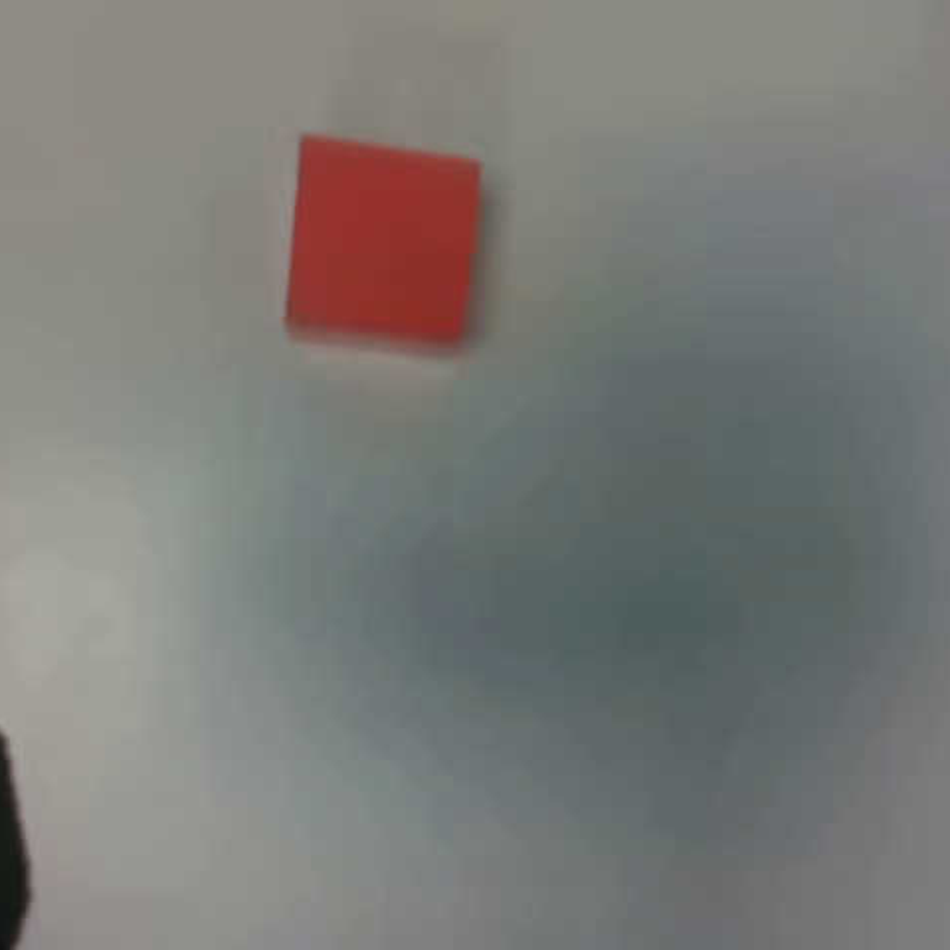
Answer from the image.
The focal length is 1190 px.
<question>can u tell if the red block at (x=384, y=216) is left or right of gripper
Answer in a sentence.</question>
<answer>Relative to the end effector, the red block at (x=384, y=216) falls on the left.</answer>
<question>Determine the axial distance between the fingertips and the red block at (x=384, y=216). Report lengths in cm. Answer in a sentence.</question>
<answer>Along the tool axis, the red block at (x=384, y=216) sits beyond the tool tip by 16.9 centimetres.</answer>
